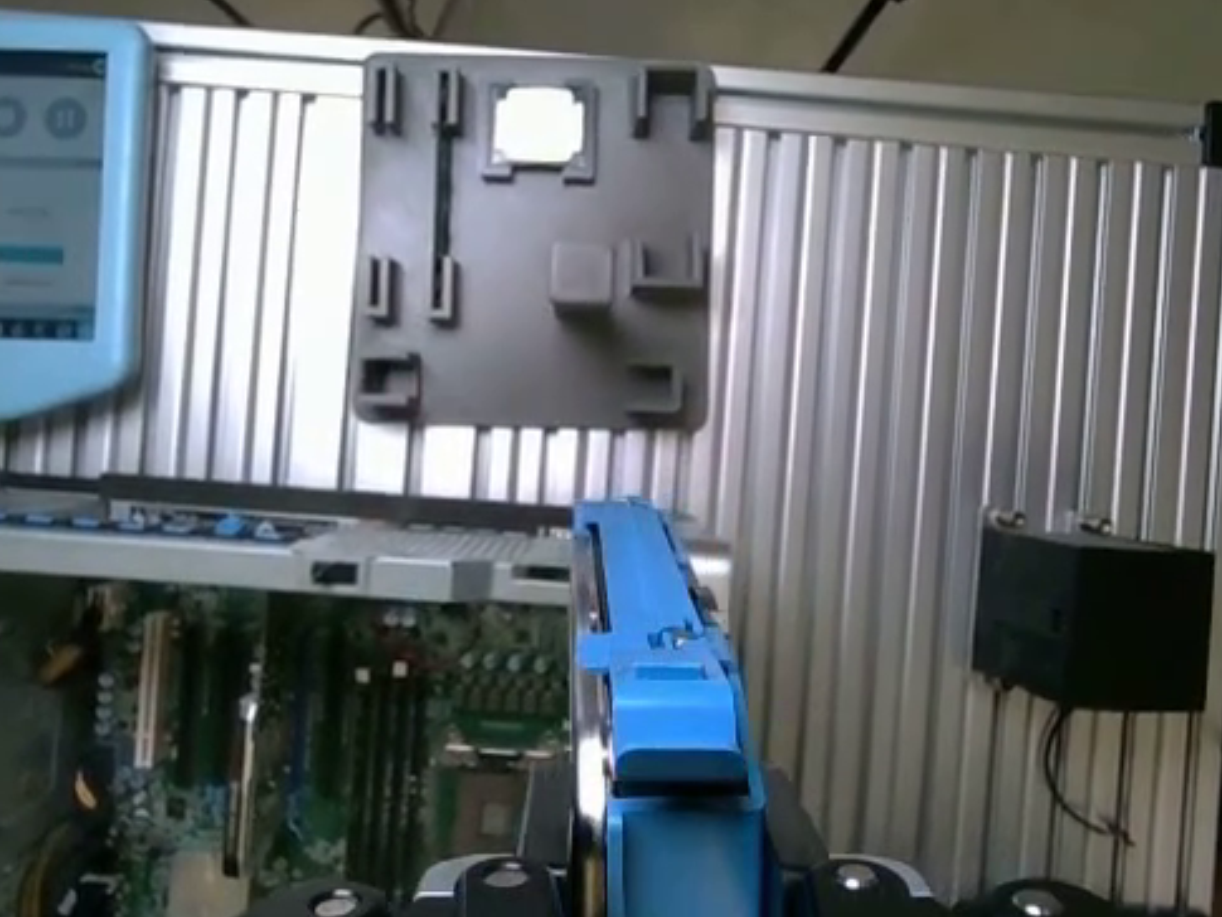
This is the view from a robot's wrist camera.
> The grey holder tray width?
Maybe 0.203 m.
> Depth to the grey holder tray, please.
Approximately 0.581 m.
